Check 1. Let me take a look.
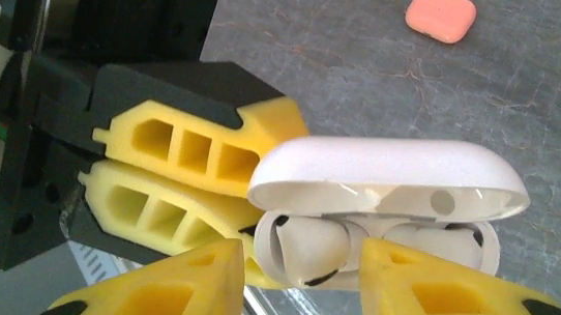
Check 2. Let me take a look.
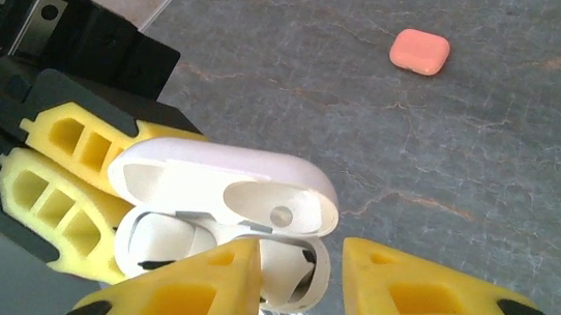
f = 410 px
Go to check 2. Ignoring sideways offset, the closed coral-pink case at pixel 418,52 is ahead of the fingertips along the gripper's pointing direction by 13 in.
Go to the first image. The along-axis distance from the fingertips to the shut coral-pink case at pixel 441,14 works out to 12 in.
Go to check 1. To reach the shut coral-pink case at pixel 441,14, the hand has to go right.
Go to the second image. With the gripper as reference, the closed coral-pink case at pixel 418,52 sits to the right.
